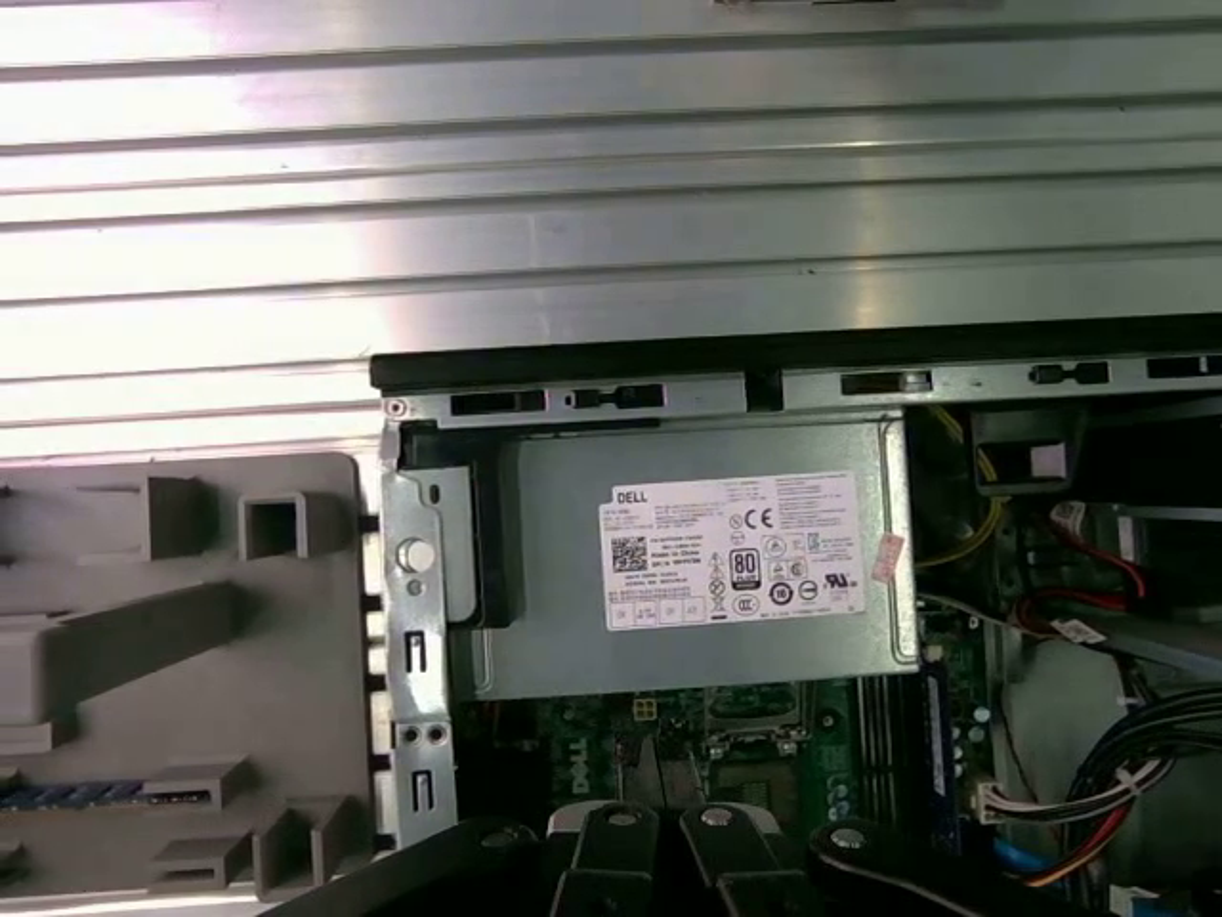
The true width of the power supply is 7.8 cm.
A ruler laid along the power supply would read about 11.3 cm.
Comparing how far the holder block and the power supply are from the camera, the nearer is the power supply.
